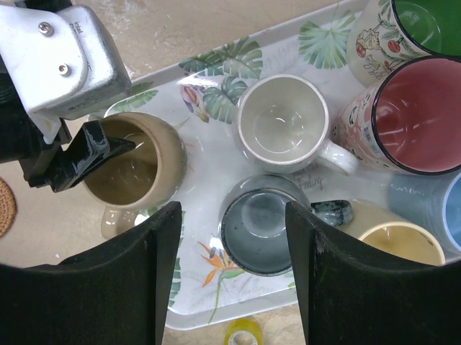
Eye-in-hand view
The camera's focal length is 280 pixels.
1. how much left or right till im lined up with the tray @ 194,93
Left 1.8 inches.
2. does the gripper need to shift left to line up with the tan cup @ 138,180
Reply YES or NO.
YES.
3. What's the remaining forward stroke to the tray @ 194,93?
8.1 inches.
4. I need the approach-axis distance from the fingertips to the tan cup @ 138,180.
4.9 inches.
